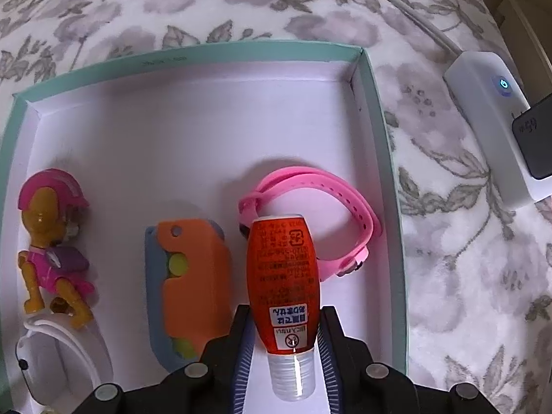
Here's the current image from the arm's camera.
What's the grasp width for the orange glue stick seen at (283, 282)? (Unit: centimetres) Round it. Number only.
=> 3
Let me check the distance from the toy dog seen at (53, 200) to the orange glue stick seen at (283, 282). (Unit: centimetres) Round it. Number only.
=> 12
